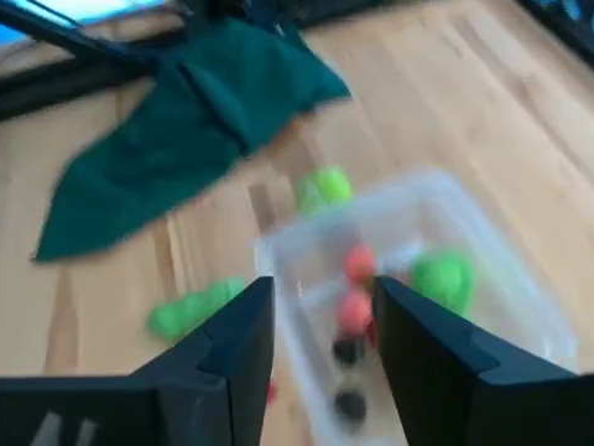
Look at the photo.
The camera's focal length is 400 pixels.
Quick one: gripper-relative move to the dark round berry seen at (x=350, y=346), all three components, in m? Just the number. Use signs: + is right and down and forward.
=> (0.035, 0.141, 0.161)
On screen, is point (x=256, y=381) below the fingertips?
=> yes
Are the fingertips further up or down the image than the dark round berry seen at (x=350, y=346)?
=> up
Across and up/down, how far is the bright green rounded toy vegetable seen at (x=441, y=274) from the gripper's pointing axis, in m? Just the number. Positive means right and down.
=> (0.098, 0.081)
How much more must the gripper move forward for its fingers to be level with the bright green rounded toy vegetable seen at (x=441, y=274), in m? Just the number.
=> 0.165
